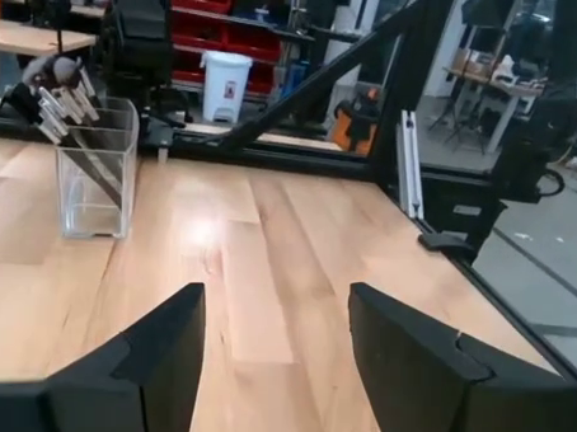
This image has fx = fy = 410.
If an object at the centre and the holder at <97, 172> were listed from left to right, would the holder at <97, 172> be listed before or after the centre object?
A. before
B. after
A. before
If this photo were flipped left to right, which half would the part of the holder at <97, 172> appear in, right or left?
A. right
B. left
A. right
